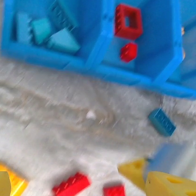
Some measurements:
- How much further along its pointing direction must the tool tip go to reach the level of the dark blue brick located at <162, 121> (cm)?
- ~30.1 cm
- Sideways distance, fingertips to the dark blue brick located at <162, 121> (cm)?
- right: 19.3 cm
